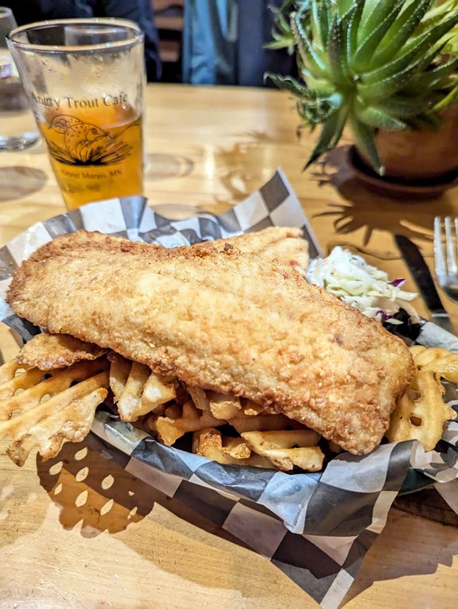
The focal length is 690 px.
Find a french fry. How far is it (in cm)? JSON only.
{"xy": [58, 428], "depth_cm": 31.6}
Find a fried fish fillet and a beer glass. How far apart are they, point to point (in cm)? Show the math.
Fried fish fillet: at (222, 329), depth ≈ 31.4 cm
Beer glass: at (86, 102), depth ≈ 45.3 cm
Difference in the image plane ≈ 17.0 cm
Depth difference = 45.3 - 31.4 = 13.9 cm
Straight-line distance = √(difference in the image plane² + depth difference²) = √(17.0² + 13.9²) = 22.0 cm
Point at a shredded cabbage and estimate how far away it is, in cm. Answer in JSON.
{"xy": [361, 285], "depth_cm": 40.9}
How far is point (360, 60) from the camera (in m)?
0.469
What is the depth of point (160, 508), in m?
0.335
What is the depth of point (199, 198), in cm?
56.1
